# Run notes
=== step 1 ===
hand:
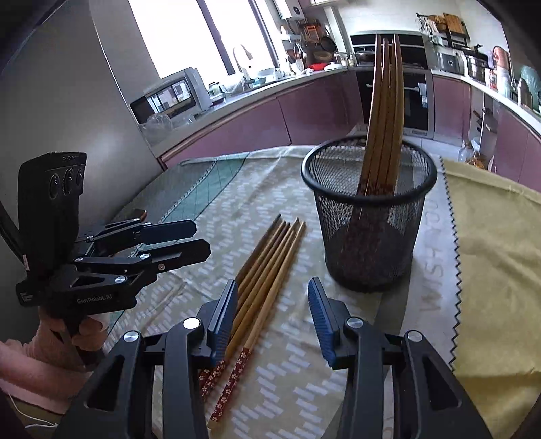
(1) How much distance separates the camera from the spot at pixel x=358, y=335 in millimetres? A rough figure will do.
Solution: about 70 mm
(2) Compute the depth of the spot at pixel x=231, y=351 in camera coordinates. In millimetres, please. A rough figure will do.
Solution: about 150 mm
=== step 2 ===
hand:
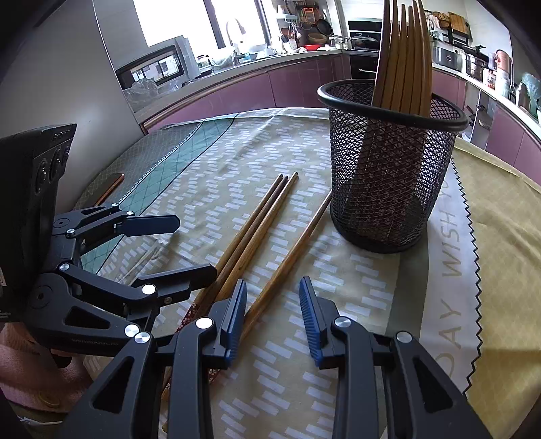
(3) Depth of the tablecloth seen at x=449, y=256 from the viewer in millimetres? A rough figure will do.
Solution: about 112 mm
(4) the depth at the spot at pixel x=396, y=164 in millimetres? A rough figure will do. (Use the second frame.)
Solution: about 82 mm
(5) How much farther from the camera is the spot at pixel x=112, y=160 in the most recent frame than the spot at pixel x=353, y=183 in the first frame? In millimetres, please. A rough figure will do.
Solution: 247 mm
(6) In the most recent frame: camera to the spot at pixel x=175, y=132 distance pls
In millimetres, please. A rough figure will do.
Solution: about 390 mm
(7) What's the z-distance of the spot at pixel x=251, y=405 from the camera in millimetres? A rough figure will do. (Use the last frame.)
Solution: about 87 mm
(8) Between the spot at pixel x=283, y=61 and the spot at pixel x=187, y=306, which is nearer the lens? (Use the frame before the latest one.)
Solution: the spot at pixel x=187, y=306
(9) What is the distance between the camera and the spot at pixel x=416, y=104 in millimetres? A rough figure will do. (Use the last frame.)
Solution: about 89 mm
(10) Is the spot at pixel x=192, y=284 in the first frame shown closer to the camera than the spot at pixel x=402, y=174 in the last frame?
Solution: no
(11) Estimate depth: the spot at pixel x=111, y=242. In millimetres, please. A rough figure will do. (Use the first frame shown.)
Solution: about 153 mm
